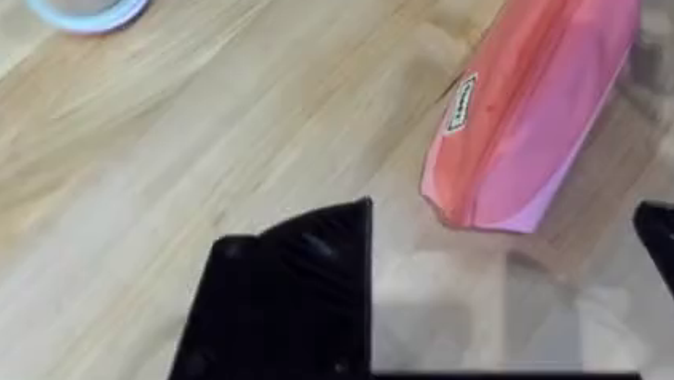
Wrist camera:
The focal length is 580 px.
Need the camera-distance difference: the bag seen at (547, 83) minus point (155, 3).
about -11.5 cm
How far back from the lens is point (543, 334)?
about 34.4 cm
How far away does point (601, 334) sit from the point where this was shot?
about 34.4 cm
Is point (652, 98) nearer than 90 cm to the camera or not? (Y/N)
Y
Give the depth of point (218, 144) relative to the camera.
about 37.7 cm
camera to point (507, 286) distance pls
about 35.2 cm
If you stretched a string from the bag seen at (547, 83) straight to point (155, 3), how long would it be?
about 27.0 cm
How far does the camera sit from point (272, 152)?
about 37.6 cm
